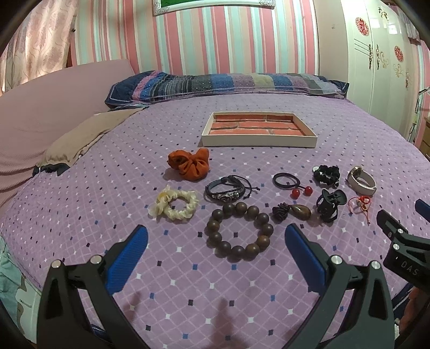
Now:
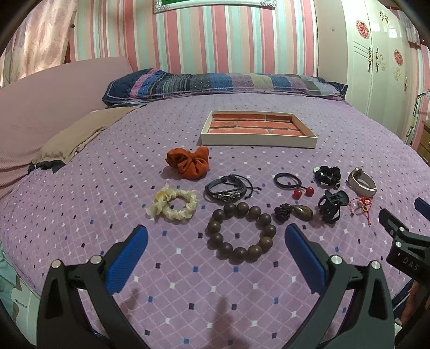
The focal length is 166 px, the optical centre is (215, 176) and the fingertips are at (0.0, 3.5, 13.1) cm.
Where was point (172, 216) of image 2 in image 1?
[173, 216]
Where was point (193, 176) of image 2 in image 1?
[194, 177]
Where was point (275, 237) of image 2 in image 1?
[272, 235]
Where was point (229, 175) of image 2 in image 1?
[229, 176]
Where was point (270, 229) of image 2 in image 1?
[267, 228]
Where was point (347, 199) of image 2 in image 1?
[345, 198]
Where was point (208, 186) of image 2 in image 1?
[208, 186]
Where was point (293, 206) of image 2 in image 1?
[291, 206]
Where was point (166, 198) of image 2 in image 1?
[167, 199]
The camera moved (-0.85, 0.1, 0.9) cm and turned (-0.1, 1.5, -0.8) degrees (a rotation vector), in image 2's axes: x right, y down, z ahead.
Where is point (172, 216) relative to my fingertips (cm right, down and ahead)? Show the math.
Match in image 1: (173, 216)
Lens distortion: small
With the camera's turn undone = (173, 216) rotated by (0.1, -1.5, 0.8) degrees = (168, 215)
Disparity in x = 168 − 172 = -4 px, too small to triangulate
Depth by eye ≈ 24.2 cm
Right of the camera ≈ -6.5 cm
Down from the camera ≈ 6.1 cm
From the fingertips = (right, down, depth) − fingertips = (-6.5, 6.1, 24.2) − (0.0, 3.5, 13.1) = (-6.5, 2.6, 11.1) cm
If I closed now, would that point be between the fingertips? no
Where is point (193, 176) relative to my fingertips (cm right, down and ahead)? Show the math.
Match in image 1: (194, 177)
Lens distortion: small
With the camera's turn undone = (194, 177) rotated by (0.1, -1.5, 0.8) degrees = (190, 176)
Disparity in x = 190 − 193 = -3 px, too small to triangulate
Depth by eye ≈ 32.1 cm
Right of the camera = (x − centre x) × depth ÷ focal length = (193 − 215) × 32.1 ÷ 166 = -4.3 cm
Down from the camera = (y − centre y) × depth ÷ focal length = (176 − 176) × 32.1 ÷ 166 = 0.0 cm
From the fingertips = (right, down, depth) − fingertips = (-4.3, 0.0, 32.1) − (0.0, 3.5, 13.1) = (-4.3, -3.5, 19.0) cm
If I closed now, would that point be between the fingertips? no
